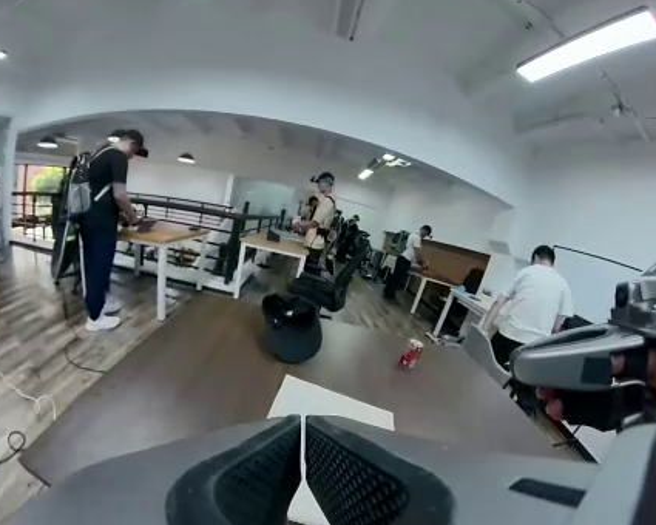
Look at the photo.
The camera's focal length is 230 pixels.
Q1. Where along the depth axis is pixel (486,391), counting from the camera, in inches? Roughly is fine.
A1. The camera is 26 in from pixel (486,391).

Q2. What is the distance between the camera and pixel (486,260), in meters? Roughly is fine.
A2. It's roughly 3.39 m from the lens.

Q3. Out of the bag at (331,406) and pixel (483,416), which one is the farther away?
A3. My answer is pixel (483,416).

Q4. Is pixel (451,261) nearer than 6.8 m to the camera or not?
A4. yes

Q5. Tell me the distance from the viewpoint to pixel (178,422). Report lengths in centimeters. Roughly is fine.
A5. Pixel (178,422) sits about 29 cm away.

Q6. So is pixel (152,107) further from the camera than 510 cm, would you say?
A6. no

